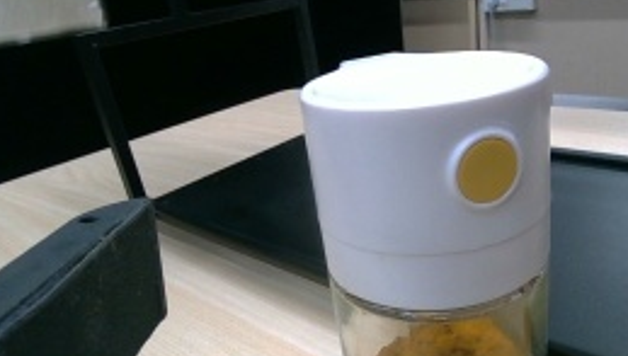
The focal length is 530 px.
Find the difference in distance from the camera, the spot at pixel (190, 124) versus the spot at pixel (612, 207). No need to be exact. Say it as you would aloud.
Thirty-eight centimetres.
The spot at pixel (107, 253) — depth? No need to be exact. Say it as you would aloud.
Eight centimetres.
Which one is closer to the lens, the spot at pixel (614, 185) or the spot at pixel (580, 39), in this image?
The spot at pixel (614, 185).
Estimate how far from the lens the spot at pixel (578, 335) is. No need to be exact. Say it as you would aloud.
Twenty-two centimetres.
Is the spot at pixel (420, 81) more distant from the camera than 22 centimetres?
Nope.
